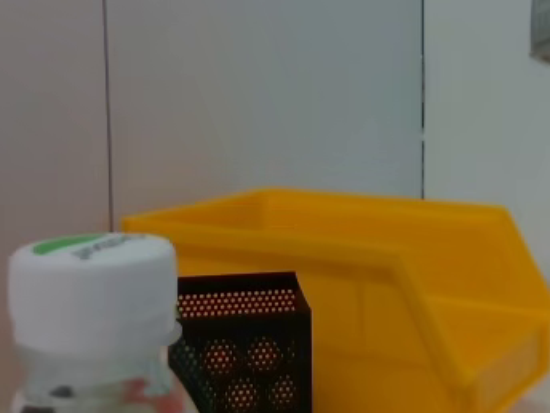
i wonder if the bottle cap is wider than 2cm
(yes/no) yes
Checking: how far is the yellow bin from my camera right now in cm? around 47.7cm
